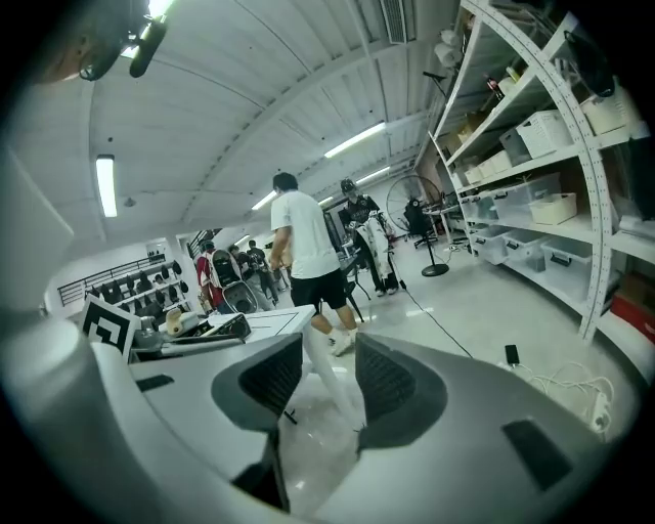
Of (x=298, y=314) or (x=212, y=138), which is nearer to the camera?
(x=298, y=314)

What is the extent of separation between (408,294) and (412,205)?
3.845ft

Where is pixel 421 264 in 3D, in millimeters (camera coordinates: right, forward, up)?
(1658, 2466, -72)

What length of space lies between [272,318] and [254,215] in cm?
487.0

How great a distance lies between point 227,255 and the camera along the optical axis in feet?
5.39

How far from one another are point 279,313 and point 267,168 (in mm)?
3264

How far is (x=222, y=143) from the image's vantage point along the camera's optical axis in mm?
1667

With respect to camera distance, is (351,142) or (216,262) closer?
(216,262)

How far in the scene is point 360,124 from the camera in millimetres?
2360

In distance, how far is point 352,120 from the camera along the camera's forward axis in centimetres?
219.1

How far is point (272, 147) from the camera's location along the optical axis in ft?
7.46

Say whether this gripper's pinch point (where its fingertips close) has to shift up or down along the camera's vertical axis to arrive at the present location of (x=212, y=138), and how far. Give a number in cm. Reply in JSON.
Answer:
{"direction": "up", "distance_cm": 171.1}

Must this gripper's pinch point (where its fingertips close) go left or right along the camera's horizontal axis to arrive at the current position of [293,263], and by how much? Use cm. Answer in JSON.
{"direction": "left", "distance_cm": 23.6}

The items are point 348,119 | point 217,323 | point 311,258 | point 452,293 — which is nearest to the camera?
point 217,323

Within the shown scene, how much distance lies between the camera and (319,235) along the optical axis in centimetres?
110.2

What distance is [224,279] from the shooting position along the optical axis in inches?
61.25

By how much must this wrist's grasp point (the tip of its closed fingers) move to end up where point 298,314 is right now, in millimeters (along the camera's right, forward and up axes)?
(-85, 378, -124)

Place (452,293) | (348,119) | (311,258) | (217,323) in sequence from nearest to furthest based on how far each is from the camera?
(217,323) → (311,258) → (452,293) → (348,119)

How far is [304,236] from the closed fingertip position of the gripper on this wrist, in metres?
0.98

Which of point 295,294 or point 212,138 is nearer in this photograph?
point 295,294

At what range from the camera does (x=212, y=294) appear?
1.53 metres

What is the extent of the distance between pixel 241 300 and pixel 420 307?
1.93 metres

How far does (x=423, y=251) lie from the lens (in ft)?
10.07

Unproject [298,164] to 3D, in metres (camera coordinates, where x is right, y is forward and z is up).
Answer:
(-0.638, 3.141, 2.178)

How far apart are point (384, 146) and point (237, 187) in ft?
12.41

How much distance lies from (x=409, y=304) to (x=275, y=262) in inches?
57.03

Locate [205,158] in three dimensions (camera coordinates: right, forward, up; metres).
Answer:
(-1.848, 1.736, 1.562)
